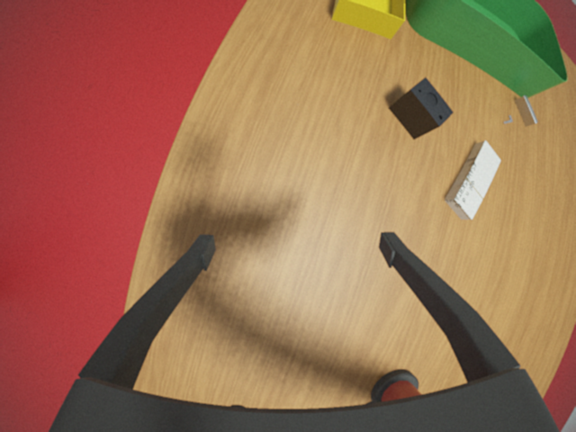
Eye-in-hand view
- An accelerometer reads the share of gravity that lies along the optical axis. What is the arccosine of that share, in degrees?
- 5 degrees
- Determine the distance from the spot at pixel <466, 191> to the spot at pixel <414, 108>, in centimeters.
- 16.4 centimetres
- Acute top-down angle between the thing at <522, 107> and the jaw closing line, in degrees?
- 65 degrees
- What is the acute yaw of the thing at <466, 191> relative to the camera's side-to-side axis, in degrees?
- 50 degrees
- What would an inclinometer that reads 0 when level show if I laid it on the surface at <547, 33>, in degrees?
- 90 degrees
